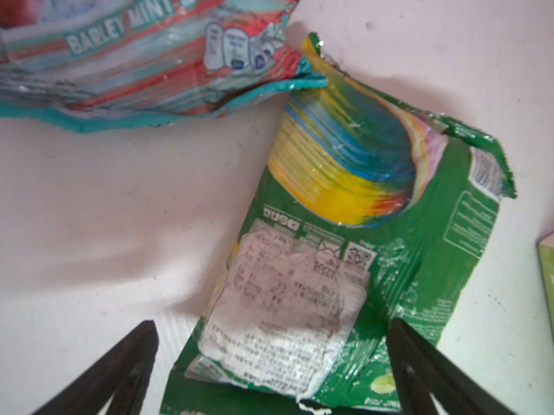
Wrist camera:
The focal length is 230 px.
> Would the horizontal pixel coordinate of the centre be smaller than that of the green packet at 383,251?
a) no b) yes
b)
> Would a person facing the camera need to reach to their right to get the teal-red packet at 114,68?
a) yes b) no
a)
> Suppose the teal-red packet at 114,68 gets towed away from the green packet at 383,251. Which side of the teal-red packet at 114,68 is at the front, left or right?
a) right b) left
b)
